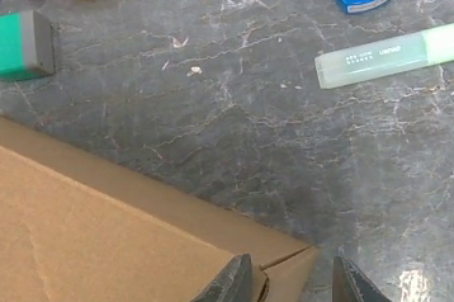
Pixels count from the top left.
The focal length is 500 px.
**To avoid the teal block at x=12, y=51, does the gripper go right or left?
A) right B) left**
A) right

**would sliding the plain brown corrugated cardboard box at x=37, y=248 to the right take it further from the gripper?
A) Yes B) No**
B) No

**is the teal block at x=12, y=51 down or up from the plain brown corrugated cardboard box at x=37, y=248 in the frame
A) down B) up**
B) up

**After a forward step of 50 centimeters, would the gripper's fingertips sit beyond the teal block at x=12, y=51?
A) Yes B) No**
A) Yes

